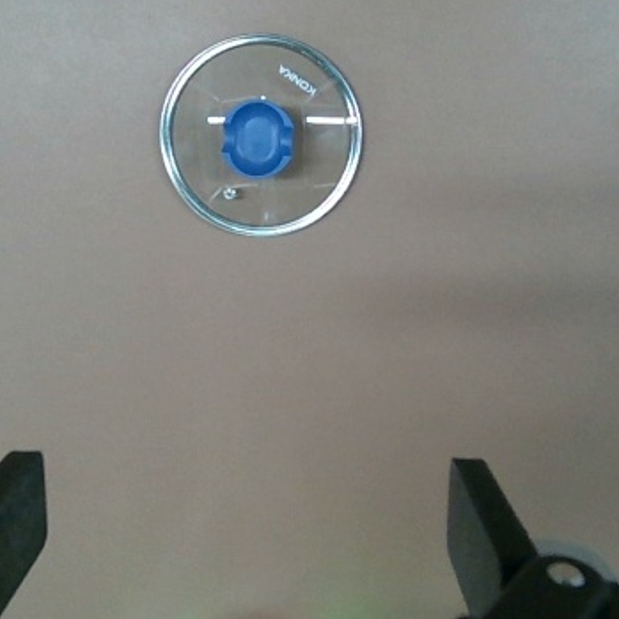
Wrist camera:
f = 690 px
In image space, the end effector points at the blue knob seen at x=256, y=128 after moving up.
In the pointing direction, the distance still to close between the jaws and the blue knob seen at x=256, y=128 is 376 millimetres.
